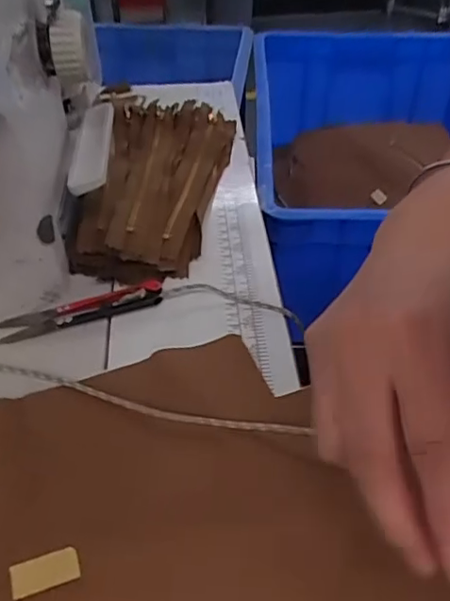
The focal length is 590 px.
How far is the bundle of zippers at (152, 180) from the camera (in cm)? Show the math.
Edges: (186, 100), (127, 283)
Real size ≈ 15.6 cm
Apparent size = √((186 − 127)² + (283 − 100)²) = 192 px
Distance from the camera = focal length × real size / apparent size = 590 × 15.6 / 192 = 47.9 cm
